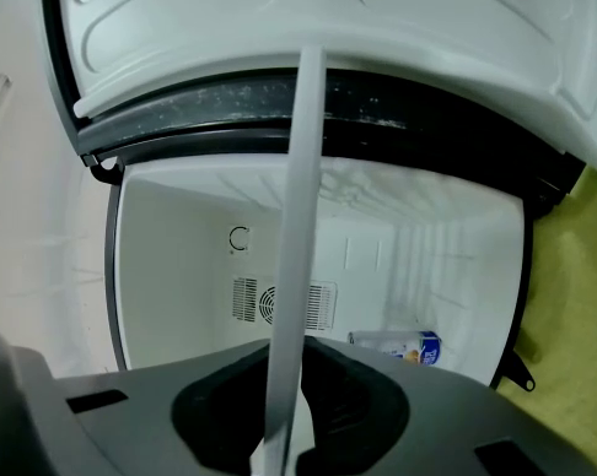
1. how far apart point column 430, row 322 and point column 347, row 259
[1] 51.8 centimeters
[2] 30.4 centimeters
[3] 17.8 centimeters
3
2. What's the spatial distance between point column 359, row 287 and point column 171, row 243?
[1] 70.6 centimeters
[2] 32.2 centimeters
2
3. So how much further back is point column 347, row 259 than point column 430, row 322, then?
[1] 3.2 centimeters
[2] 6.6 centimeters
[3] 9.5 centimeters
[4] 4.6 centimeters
3
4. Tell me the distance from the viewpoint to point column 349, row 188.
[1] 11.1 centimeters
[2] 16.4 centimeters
2
